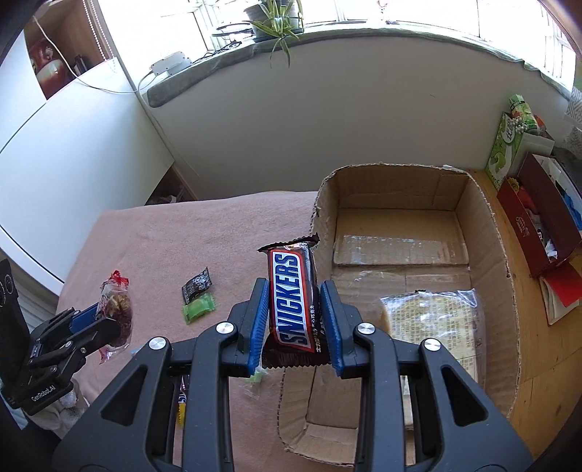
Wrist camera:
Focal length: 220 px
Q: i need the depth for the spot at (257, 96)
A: 54.7 centimeters
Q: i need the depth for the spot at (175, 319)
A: 23.8 centimeters
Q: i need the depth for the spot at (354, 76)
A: 46.0 centimeters
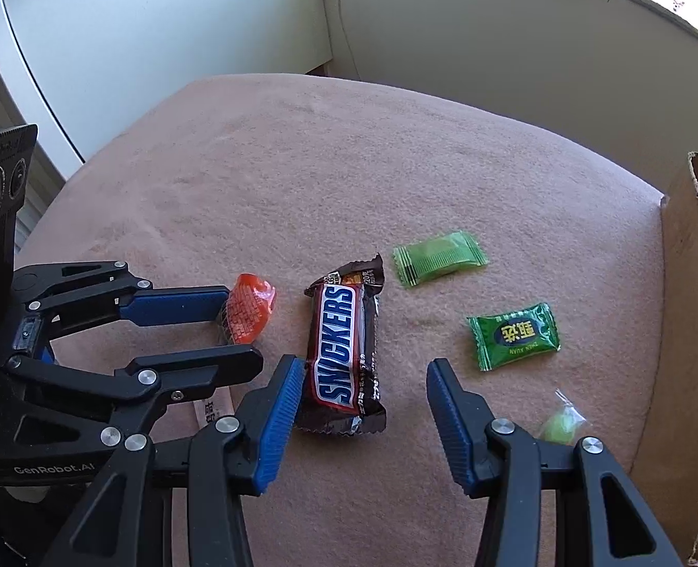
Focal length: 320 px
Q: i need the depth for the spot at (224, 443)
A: 6.6 centimeters
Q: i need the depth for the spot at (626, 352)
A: 11.6 centimeters
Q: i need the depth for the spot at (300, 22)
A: 52.9 centimeters
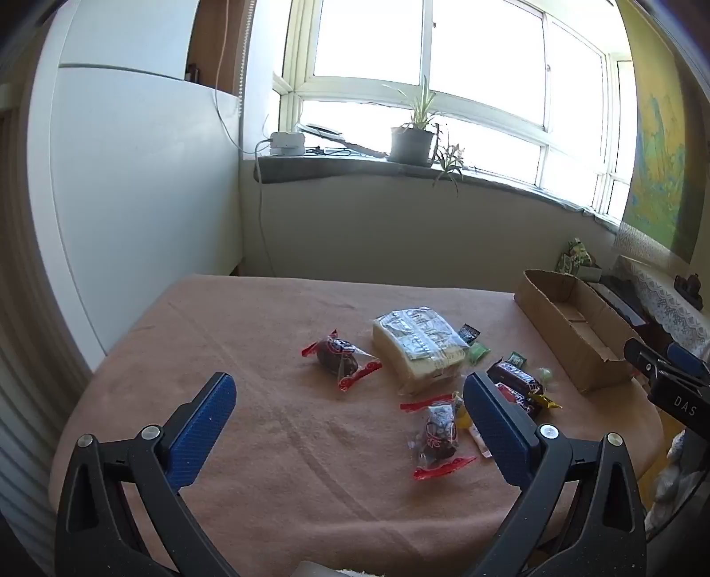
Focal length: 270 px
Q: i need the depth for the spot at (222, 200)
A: 63.5 centimeters
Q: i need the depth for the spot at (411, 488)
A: 17.8 centimeters
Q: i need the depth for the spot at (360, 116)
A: 125.5 centimeters
